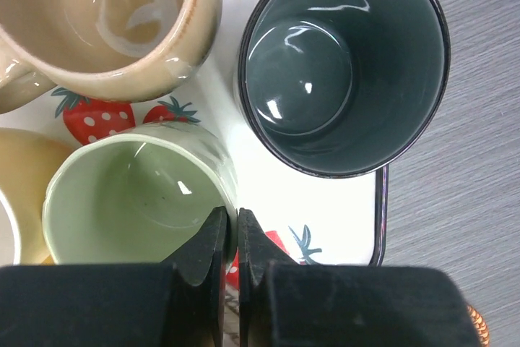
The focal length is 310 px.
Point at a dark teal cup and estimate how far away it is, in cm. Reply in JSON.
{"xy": [343, 66], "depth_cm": 20.3}
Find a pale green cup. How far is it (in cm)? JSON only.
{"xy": [139, 186], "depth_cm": 19.6}
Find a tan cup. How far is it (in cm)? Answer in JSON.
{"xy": [118, 50], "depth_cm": 19.6}
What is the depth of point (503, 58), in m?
0.219
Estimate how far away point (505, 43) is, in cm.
21.7
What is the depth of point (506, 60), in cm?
22.0
